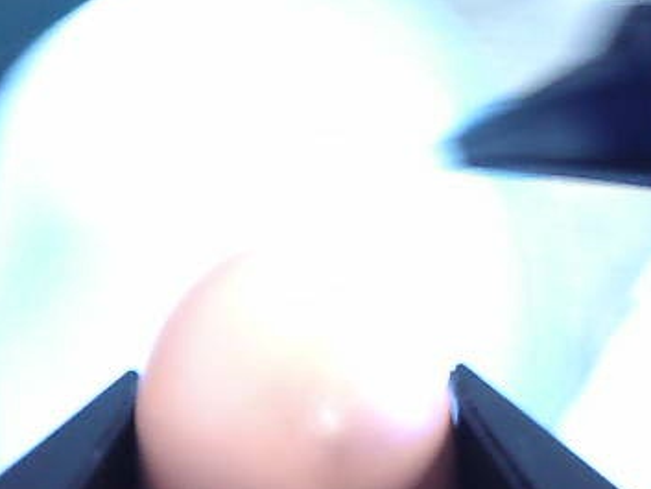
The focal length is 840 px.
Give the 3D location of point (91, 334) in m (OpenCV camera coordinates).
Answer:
(-0.064, 0.025, 0.232)

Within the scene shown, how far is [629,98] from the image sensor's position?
26.9 centimetres

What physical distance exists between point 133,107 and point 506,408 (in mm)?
163

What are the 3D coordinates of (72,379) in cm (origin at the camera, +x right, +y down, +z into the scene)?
(-6.8, 3.6, 22.9)

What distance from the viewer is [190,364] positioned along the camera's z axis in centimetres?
9.9

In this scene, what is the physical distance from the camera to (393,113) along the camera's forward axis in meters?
0.294

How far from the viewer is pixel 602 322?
0.439 metres

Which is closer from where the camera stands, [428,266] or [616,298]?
[428,266]

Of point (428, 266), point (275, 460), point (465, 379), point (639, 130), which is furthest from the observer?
point (428, 266)

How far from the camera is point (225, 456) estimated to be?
9.3 cm

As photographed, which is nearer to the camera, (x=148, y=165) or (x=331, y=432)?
(x=331, y=432)

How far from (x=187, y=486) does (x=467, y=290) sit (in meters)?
0.290

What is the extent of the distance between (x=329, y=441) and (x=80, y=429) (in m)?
0.034

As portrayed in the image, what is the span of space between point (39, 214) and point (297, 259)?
0.469 ft

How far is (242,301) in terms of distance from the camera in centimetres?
10.1

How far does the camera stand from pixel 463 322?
1.188ft

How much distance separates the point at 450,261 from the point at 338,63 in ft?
0.300

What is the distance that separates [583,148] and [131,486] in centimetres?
21.1

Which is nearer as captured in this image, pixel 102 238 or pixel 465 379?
pixel 465 379

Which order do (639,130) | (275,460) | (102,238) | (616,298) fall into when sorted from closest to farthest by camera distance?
(275,460) < (102,238) < (639,130) < (616,298)

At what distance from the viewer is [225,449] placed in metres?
0.094

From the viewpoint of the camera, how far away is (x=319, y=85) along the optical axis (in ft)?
0.899

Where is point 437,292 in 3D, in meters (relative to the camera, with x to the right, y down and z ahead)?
(0.043, 0.018, 0.321)
